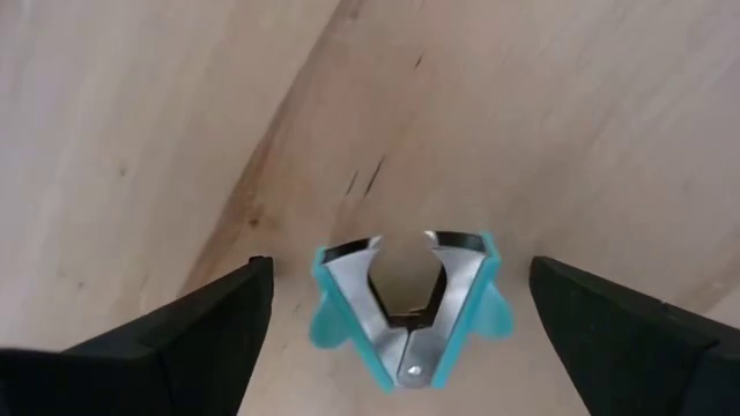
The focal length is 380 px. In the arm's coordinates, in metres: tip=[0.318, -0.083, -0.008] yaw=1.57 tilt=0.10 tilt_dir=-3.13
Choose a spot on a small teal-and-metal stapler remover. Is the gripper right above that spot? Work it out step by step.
Small teal-and-metal stapler remover: pixel (409, 344)
Spot straight below the gripper: (405, 268)
Error right in the picture ~ 0.000 m
Error up in the picture ~ -0.016 m
Picture right, in the arm's axes = (cos(yaw), sin(yaw)) = (cos(1.57), sin(1.57)) = (0.001, 1.000)
Picture up, in the arm's axes = (-sin(yaw), cos(yaw)) = (-1.000, 0.001)
Move = error right * picture right + error up * picture up = 0.000 * (0.001, 1.000) + (-0.016) * (-1.000, 0.001) = (0.016, 0.000) m
Target = tip + move = (0.318, -0.083) + (0.016, 0.000) = (0.334, -0.083) m
Length of the move = sqrt(0.016**2 + 0.000**2) = 0.016 m
Lined up (within 0.02 m)? 0.016 < 0.02, so yes
